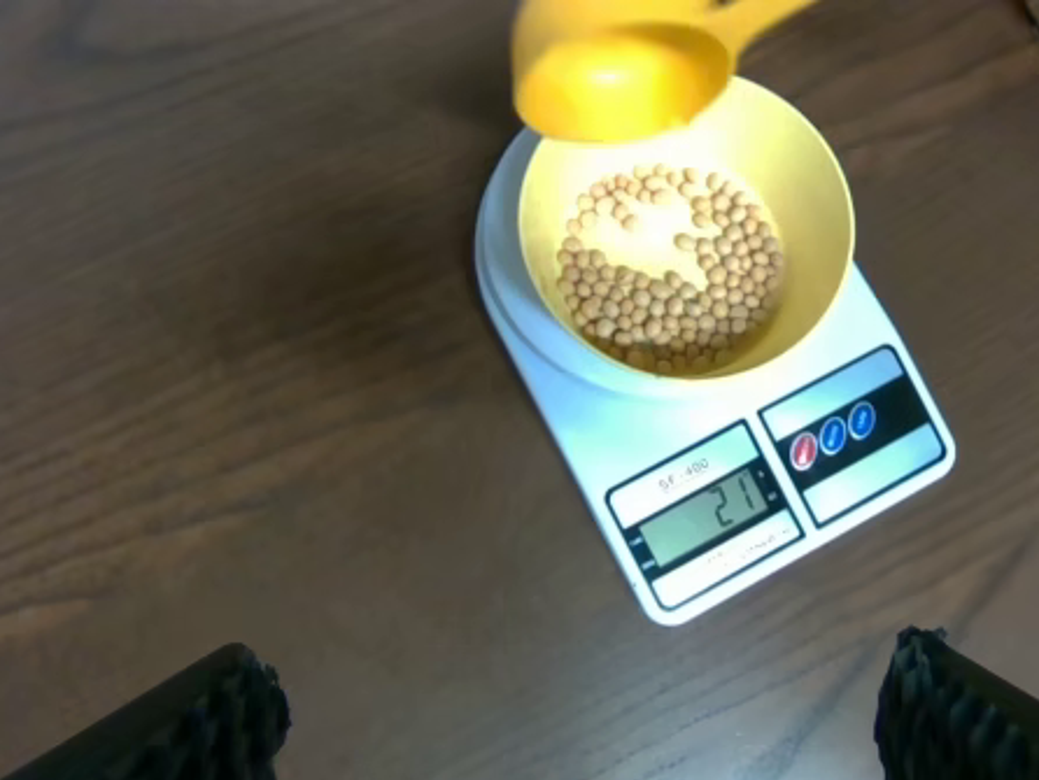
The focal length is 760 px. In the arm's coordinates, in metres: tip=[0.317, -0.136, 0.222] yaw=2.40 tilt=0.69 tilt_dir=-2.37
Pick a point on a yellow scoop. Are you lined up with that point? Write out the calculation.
Yellow scoop: pixel (627, 61)
Going straight down, the gripper lands at: (557, 624)
Gap right in the picture ≈ 0.015 m
Gap up in the picture ≈ 0.155 m
Picture right, in the arm's axes = (cos(yaw), sin(yaw)) = (cos(2.40), sin(2.40)) = (-0.737, 0.675)
Picture up, in the arm's axes = (-sin(yaw), cos(yaw)) = (-0.675, -0.737)
Move = gap right × picture right + gap up × picture up = 0.015 × (-0.737, 0.675) + 0.155 × (-0.675, -0.737) = (-0.116, -0.104) m
Target = tip + move = (0.317, -0.136) + (-0.116, -0.104) = (0.201, -0.240) m
Distance to move = √((-0.116)² + (-0.104)²) = 0.156 m
Lined up (within 0.02 m)? 0.156 ≥ 0.02, so no
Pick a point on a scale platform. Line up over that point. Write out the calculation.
Scale platform: pixel (730, 476)
Going straight down, the gripper lands at: (557, 624)
Gap right in the picture ≈ 0.071 m
Gap up in the picture ≈ 0.061 m
Picture right, in the arm's axes = (cos(yaw), sin(yaw)) = (cos(2.40), sin(2.40)) = (-0.737, 0.675)
Picture up, in the arm's axes = (-sin(yaw), cos(yaw)) = (-0.675, -0.737)
Move = gap right × picture right + gap up × picture up = 0.071 × (-0.737, 0.675) + 0.061 × (-0.675, -0.737) = (-0.094, 0.003) m
Target = tip + move = (0.317, -0.136) + (-0.094, 0.003) = (0.223, -0.133) m
Distance to move = √((-0.094)² + 0.003²) = 0.094 m
Lined up before moving (within 0.02 m)? 0.094 ≥ 0.02, so no
